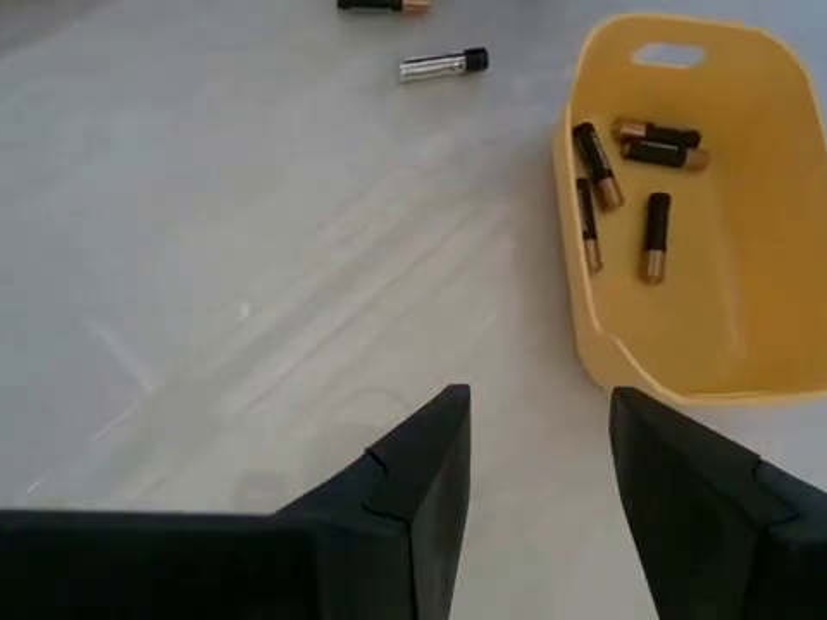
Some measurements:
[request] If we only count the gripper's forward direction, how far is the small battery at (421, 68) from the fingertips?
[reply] About 180 mm.
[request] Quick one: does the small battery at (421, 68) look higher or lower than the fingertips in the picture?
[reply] The small battery at (421, 68) is higher in the picture.
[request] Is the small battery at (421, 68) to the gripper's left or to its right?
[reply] Left, that's it.
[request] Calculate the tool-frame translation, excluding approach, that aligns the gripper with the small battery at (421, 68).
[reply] You'd move 35 mm left and 75 mm up.
